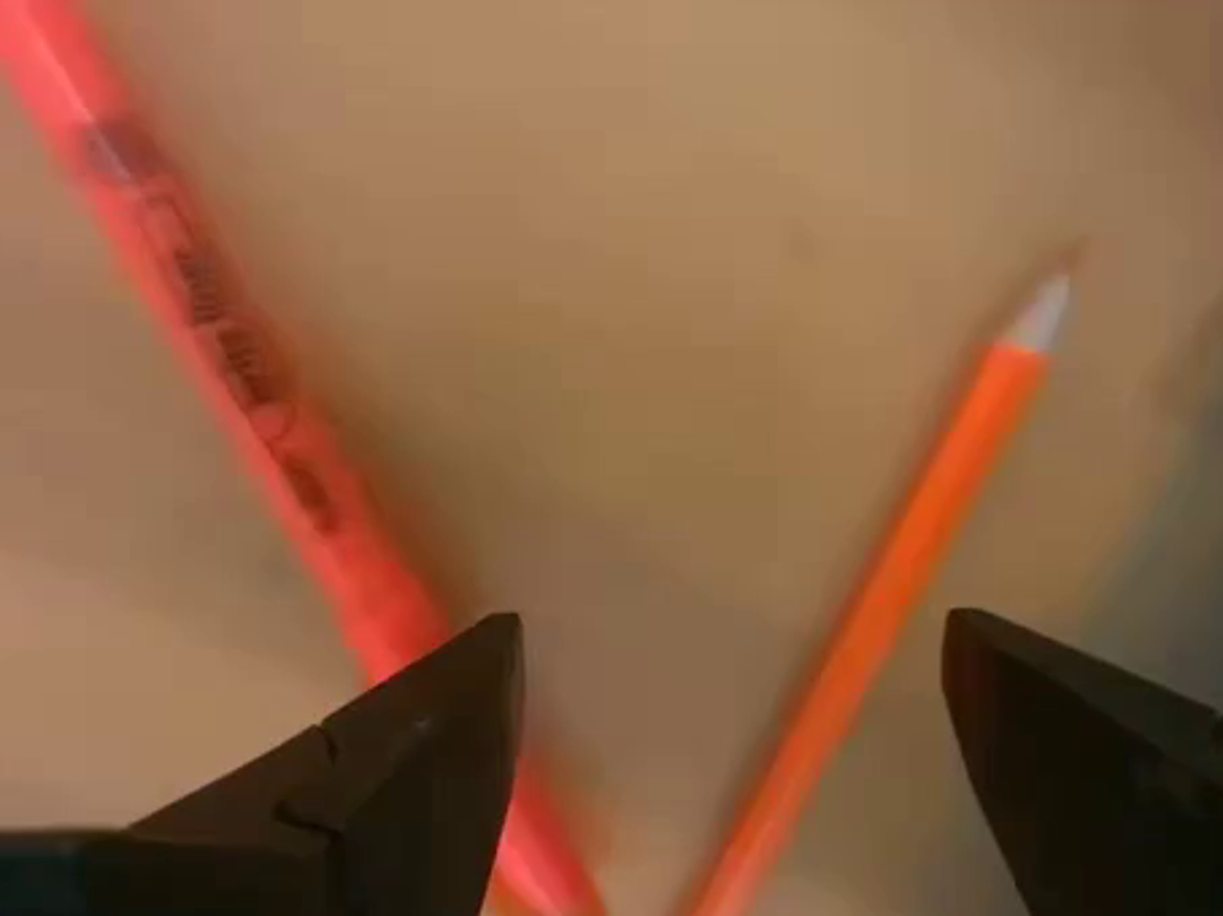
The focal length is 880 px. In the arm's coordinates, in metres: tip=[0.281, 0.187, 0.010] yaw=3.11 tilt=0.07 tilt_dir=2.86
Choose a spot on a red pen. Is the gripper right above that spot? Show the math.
Red pen: pixel (214, 341)
Spot straight below the gripper: (713, 576)
Error right in the image: about -0.062 m
Error up in the image: about 0.035 m
Image right, in the arm's axes = (cos(yaw), sin(yaw)) = (cos(3.11), sin(3.11)) = (-1.000, 0.032)
Image up, in the arm's axes = (-sin(yaw), cos(yaw)) = (-0.032, -1.000)
Move = error right * image right + error up * image up = -0.062 * (-1.000, 0.032) + 0.035 * (-0.032, -1.000) = (0.061, -0.037) m
New position = tip + move = (0.281, 0.187) + (0.061, -0.037) = (0.342, 0.150) m
Distance to move = sqrt(0.061^2 + (-0.037)^2) = 0.071 m
Lined up (within 0.02 m)? 0.071 >= 0.02, so no
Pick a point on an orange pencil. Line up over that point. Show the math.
Orange pencil: pixel (897, 584)
Spot straight below the gripper: (713, 576)
Error right in the image: about 0.027 m
Error up in the image: about -0.002 m
Image right, in the arm's axes = (cos(yaw), sin(yaw)) = (cos(3.11), sin(3.11)) = (-1.000, 0.032)
Image up, in the arm's axes = (-sin(yaw), cos(yaw)) = (-0.032, -1.000)
Move = error right * image right + error up * image up = 0.027 * (-1.000, 0.032) + (-0.002) * (-0.032, -1.000) = (-0.027, 0.003) m
New position = tip + move = (0.281, 0.187) + (-0.027, 0.003) = (0.254, 0.190) m
Distance to move = sqrt((-0.027)^2 + 0.003^2) = 0.027 m
Lined up before moving (within 0.02 m)? 0.027 >= 0.02, so no
